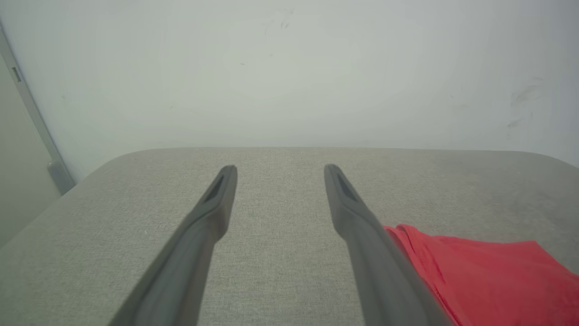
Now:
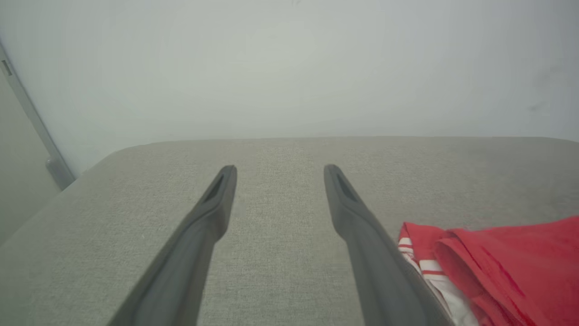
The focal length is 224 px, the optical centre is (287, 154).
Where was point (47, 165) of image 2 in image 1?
[48, 167]
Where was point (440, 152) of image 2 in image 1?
[419, 163]
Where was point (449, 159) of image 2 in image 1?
[426, 169]
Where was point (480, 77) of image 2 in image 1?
[460, 94]
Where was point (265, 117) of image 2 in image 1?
[260, 127]
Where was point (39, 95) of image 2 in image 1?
[44, 101]
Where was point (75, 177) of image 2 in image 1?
[75, 182]
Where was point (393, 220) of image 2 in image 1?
hidden
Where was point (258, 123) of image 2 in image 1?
[254, 133]
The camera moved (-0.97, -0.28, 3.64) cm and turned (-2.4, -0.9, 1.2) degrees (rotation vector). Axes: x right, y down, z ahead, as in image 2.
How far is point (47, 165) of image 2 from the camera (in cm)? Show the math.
Match in image 1: (48, 167)
Lens distortion: too large to triangulate
Estimated depth: about 65.3 cm
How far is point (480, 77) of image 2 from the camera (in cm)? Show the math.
Match in image 1: (460, 94)
Lens distortion: too large to triangulate
Estimated depth: about 57.5 cm
